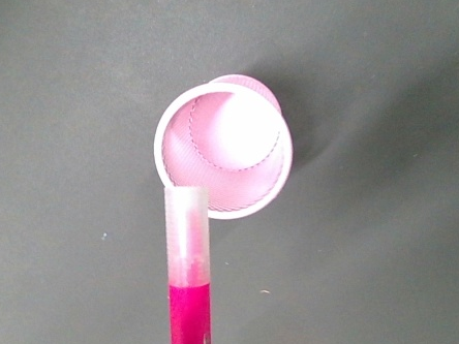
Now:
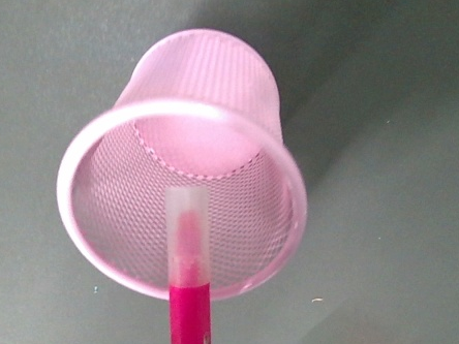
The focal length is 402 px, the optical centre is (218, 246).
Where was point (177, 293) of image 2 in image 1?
moved
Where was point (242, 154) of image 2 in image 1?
[248, 160]
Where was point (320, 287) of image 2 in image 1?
[270, 281]
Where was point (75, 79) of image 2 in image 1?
[164, 80]
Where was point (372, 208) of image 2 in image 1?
[319, 226]
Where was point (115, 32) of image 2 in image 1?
[199, 63]
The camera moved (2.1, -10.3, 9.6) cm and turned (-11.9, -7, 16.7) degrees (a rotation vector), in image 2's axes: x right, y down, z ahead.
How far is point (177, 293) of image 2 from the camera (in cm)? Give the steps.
Match in image 1: it moved, so can't triangulate
Depth by eye ≈ 14.0 cm
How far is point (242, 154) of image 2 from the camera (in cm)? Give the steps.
Match in image 1: (248, 160)
Lens distortion: small
With the camera's turn undone = (248, 160) rotated by (11.9, 7, -16.7) degrees = (260, 53)
Parallax in y = 53 − 154 = -101 px
Pixels from centre = 53 − 246 = -193 px
Depth = (focal length × move down − pixels from centre × move ahead) / parallax = (402 × (-10.3) − (-193) × 9.6) / (-101) = (-4140.6 − (-1852.8)) / (-101) = -2287.8 / (-101) = 22.7 cm
